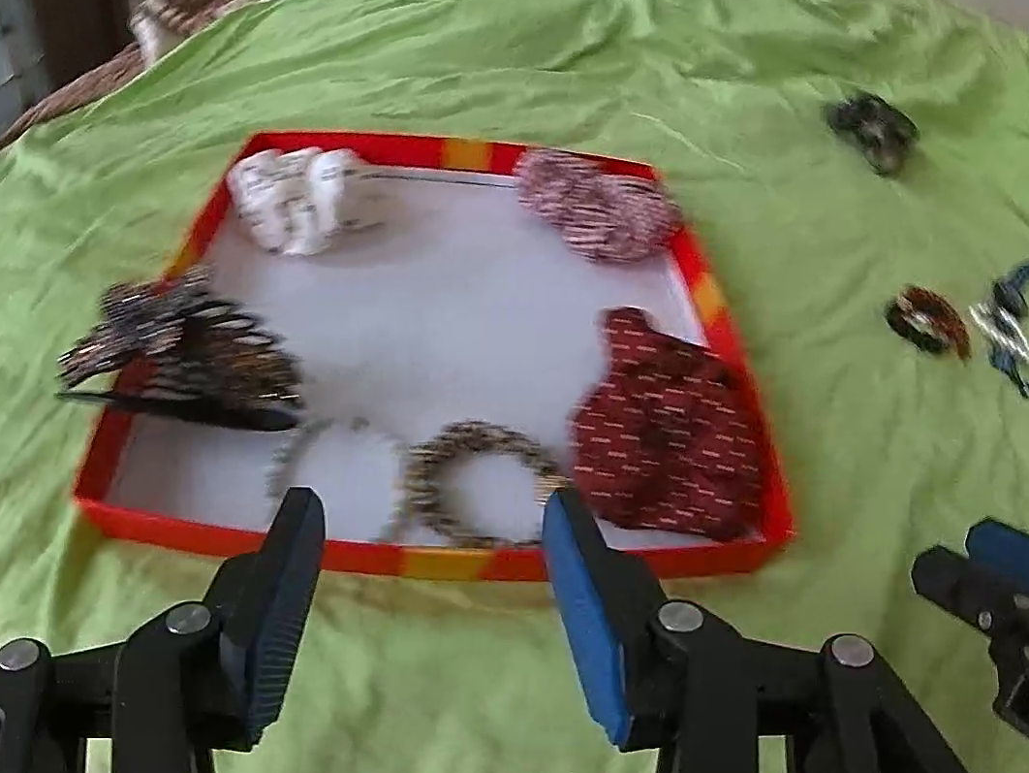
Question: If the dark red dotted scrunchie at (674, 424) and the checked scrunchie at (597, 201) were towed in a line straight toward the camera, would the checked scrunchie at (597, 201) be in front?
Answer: no

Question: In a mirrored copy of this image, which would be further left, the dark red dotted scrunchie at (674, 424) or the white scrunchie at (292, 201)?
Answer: the dark red dotted scrunchie

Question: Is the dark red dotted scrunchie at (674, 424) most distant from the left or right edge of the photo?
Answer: left

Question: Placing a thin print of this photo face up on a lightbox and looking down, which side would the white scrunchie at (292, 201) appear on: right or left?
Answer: left

